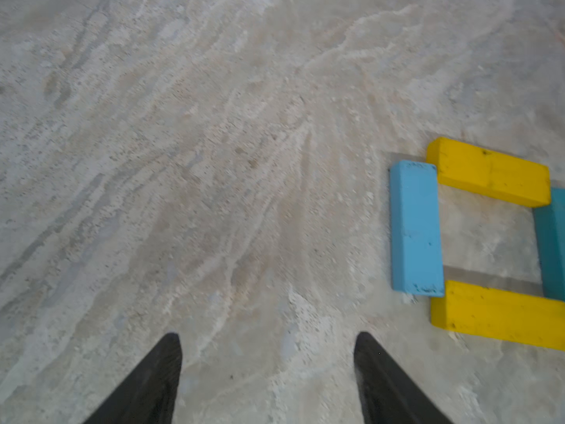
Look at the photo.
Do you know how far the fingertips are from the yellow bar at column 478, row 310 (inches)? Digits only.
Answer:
6.2
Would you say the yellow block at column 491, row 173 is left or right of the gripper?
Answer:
right
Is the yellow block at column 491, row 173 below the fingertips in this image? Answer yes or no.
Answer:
no
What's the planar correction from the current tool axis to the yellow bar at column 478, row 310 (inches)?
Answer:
right: 5.4 / down: 2.1
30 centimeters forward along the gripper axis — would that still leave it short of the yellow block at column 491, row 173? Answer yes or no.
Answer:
no
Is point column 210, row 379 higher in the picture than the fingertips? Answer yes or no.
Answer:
no
